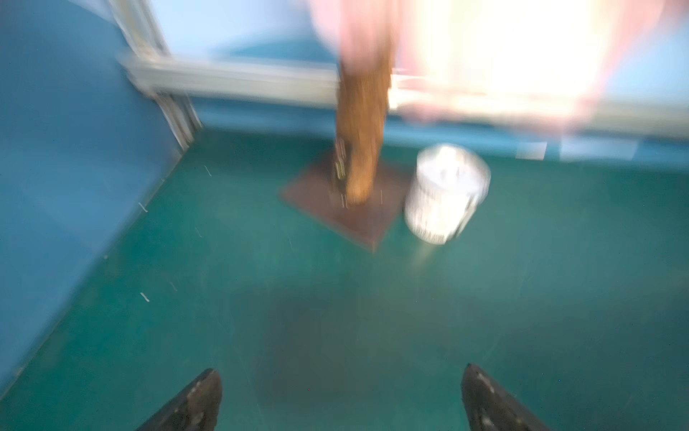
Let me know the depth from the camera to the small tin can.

Its depth is about 9.1 inches.

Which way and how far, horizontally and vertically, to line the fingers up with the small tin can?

Correction is 4.1 inches right and 0.7 inches up.

